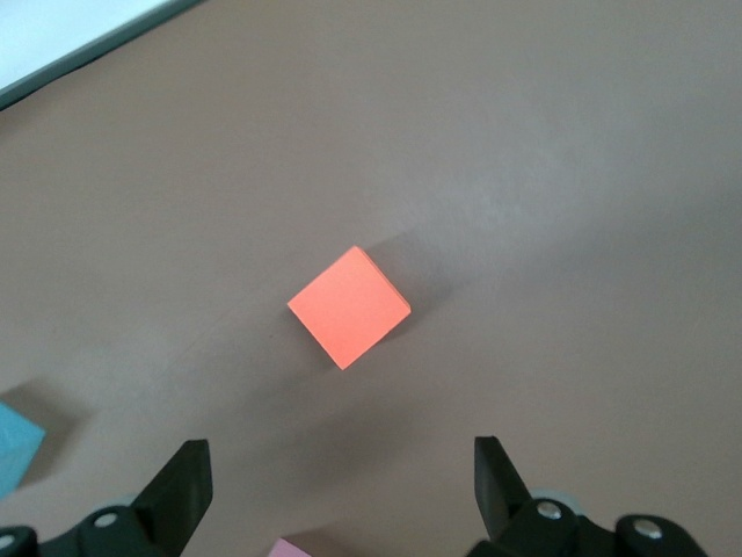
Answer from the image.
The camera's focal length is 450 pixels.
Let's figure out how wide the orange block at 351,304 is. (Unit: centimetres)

Approx. 6.3 cm

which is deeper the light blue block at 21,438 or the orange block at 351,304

The light blue block

